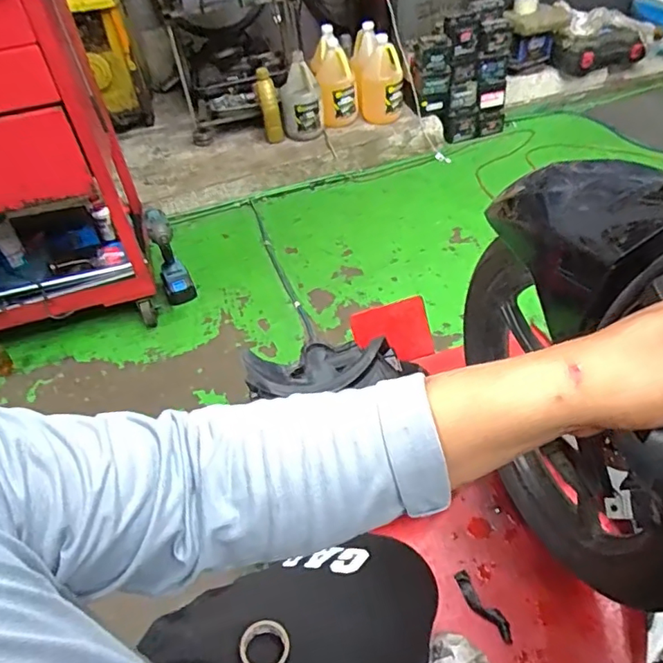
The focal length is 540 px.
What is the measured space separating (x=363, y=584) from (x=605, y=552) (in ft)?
0.986

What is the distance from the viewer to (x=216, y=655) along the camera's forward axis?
0.516 meters

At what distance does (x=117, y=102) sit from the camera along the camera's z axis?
2231mm

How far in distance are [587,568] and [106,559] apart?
60.7 cm

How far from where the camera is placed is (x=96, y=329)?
4.892ft

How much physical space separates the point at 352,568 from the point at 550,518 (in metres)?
0.346

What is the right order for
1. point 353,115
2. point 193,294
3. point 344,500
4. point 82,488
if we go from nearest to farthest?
point 82,488 < point 344,500 < point 193,294 < point 353,115

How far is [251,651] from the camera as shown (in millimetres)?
512

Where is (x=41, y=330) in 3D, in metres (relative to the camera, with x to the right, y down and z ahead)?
(-0.765, -0.003, 1.428)

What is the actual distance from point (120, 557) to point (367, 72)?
6.840 ft

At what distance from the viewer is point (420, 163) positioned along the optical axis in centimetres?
210.3

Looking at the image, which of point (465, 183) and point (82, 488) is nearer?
point (82, 488)

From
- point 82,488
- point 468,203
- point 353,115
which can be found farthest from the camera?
point 353,115

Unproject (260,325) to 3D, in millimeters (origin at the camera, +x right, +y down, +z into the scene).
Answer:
(-194, -16, 1480)

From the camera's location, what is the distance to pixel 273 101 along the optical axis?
209.2cm

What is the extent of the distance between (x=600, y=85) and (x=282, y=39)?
1464mm

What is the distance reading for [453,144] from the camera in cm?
218.4

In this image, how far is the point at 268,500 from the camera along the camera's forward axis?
32.0cm

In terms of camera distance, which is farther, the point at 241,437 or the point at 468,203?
the point at 468,203

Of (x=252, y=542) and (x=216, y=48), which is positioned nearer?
(x=252, y=542)

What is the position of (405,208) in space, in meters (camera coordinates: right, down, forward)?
(0.250, -0.417, 1.840)

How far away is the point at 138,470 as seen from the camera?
307 mm

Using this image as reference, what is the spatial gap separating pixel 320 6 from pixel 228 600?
2541mm
